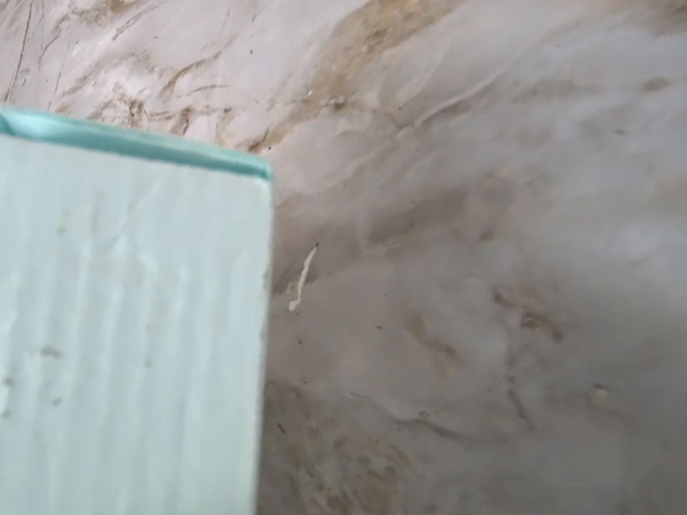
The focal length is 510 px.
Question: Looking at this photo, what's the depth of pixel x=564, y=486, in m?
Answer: 0.112

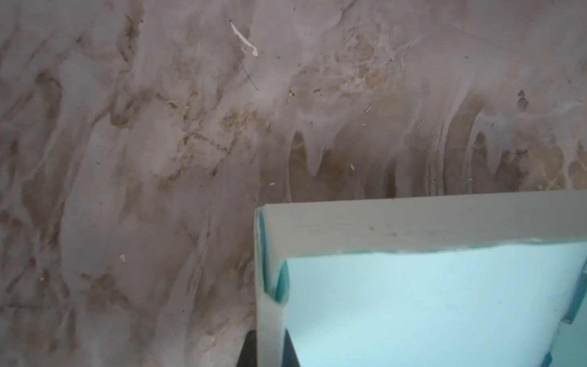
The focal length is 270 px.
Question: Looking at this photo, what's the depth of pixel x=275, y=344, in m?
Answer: 0.069

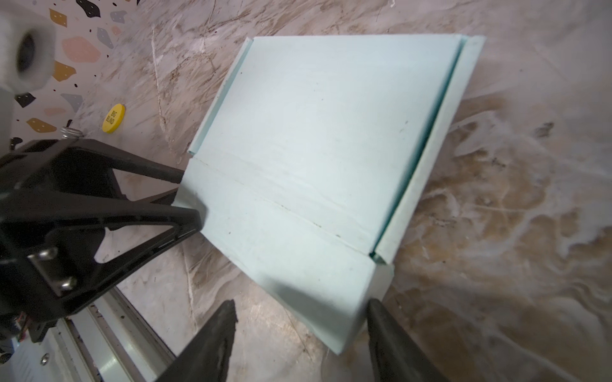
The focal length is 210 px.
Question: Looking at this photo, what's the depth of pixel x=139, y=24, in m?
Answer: 0.458

